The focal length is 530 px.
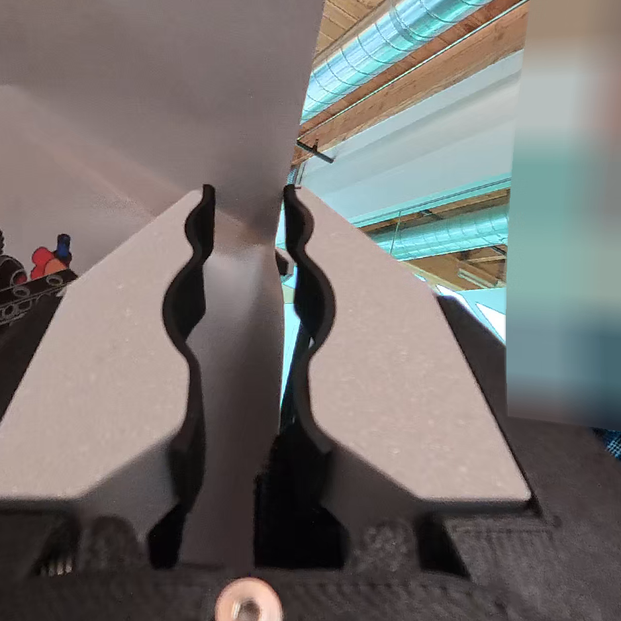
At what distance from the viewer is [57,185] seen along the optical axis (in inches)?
5.28

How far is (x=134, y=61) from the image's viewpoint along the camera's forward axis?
12.4 cm

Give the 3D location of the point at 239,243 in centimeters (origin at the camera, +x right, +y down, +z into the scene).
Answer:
(-2.1, -2.0, 14.6)

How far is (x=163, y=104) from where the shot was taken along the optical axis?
0.427 ft

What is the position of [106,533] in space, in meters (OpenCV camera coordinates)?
(-0.023, 0.024, 0.060)

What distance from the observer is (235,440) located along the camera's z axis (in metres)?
0.15

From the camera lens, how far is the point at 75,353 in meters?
0.08

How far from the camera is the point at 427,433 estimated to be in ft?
0.25

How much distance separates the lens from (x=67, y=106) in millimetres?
128

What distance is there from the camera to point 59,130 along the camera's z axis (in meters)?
0.13

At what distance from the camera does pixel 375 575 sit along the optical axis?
5.7 centimetres
